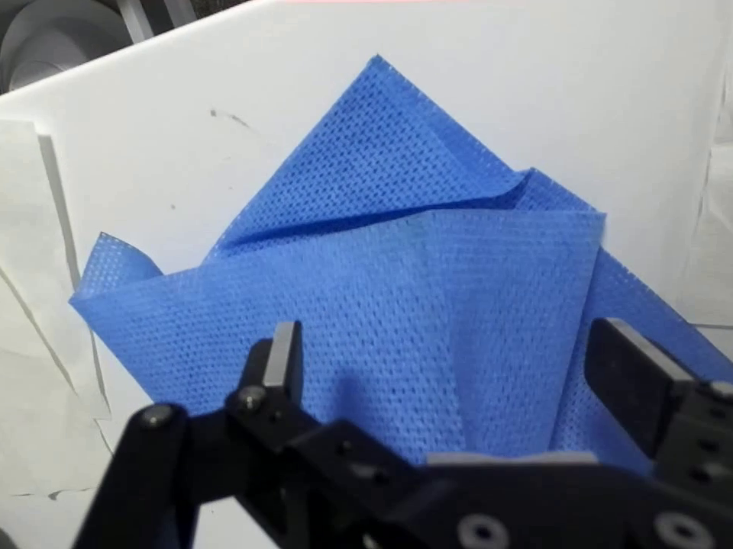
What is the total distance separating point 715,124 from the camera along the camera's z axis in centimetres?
21.5

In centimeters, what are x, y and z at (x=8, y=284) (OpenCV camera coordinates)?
(-21.4, 0.6, 30.0)

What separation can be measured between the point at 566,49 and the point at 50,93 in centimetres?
23.9

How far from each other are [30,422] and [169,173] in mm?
221

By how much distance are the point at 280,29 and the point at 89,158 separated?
4.79 inches

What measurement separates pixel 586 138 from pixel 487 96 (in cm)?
4.5

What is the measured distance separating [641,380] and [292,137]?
6.87 inches

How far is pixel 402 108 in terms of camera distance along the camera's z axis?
0.717 feet

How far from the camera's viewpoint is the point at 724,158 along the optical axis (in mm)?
219

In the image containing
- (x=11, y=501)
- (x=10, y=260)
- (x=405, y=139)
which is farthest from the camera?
(x=11, y=501)

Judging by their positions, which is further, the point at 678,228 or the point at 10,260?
the point at 10,260

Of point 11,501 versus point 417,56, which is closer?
point 417,56

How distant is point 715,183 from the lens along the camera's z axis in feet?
0.731

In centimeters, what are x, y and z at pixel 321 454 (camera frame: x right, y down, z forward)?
(-0.8, 3.1, 9.0)

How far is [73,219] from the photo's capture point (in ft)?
0.916

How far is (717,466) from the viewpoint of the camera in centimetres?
8.9

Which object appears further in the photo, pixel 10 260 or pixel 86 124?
pixel 10 260

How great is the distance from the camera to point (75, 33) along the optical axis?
41.1 cm

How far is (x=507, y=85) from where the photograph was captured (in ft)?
0.722

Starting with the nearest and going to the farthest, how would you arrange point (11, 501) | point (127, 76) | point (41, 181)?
point (127, 76) < point (41, 181) < point (11, 501)

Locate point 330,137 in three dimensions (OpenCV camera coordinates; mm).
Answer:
(-16, -60, 226)

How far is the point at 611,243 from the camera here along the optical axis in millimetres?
240

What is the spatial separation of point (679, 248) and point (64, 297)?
323 mm
